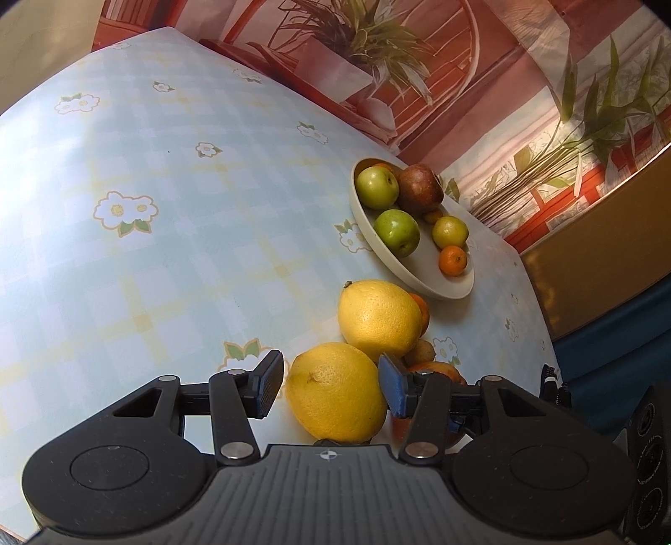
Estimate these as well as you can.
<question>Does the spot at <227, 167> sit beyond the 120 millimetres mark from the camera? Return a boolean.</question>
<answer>true</answer>
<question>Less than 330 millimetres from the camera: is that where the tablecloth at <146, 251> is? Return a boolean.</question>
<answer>true</answer>
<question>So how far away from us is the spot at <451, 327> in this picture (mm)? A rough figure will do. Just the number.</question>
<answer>326</answer>
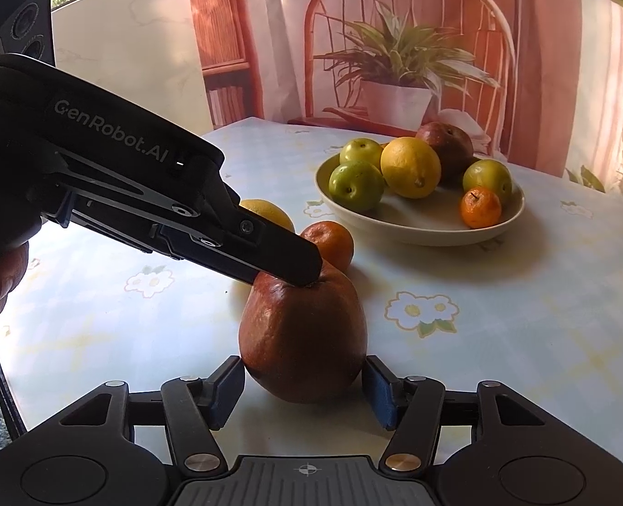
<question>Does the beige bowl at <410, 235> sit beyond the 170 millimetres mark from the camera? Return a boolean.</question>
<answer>true</answer>
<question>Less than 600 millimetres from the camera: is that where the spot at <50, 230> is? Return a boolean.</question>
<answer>true</answer>
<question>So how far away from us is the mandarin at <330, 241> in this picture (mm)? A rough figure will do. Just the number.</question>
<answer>218</answer>
